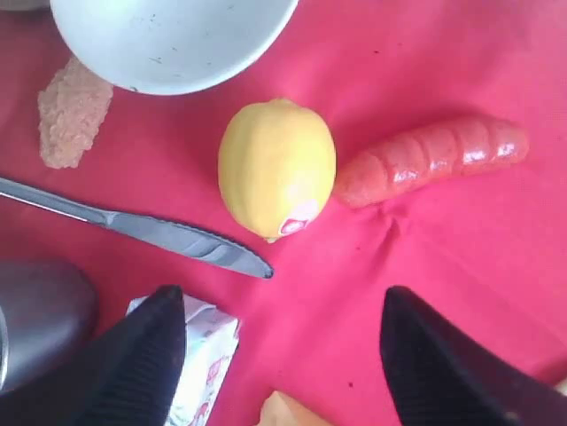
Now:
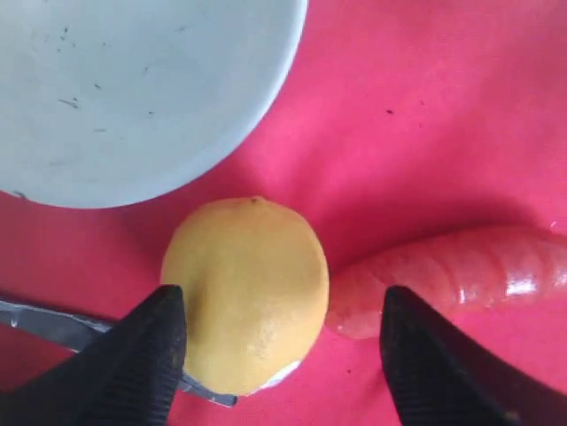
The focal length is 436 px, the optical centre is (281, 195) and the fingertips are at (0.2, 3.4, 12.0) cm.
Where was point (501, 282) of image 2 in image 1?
[461, 153]
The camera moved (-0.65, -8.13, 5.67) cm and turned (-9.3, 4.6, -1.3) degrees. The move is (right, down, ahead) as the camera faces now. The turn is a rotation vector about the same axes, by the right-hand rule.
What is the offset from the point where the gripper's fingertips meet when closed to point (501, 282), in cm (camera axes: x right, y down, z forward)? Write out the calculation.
In image 1: (461, 153)
Lens distortion: small
Corrected for the turn = (461, 153) rotated by (9.3, -4.6, 1.3) degrees = (427, 86)
Parallax in y = 86 − 282 = -196 px
Pixels from centre = 86 − 195 = -109 px
Depth = (focal length × move down − pixels from centre × move ahead) ÷ parallax = (436 × (-8.13) − (-109) × 5.67) ÷ (-196) = (-3544.68 − (-618.03)) ÷ (-196) = -2926.65 ÷ (-196) = 14.9 cm
Right of the camera = (x − centre x) × depth ÷ focal length = (501 − 281) × 14.9 ÷ 436 = 7.5 cm
Down from the camera = (y − centre y) × depth ÷ focal length = (282 − 195) × 14.9 ÷ 436 = 3.0 cm
From the fingertips = (right, down, depth) − fingertips = (7.5, 3.0, 14.9) − (0.2, 3.4, 12.0) = (7.3, -0.4, 2.9) cm
Between the fingers? no
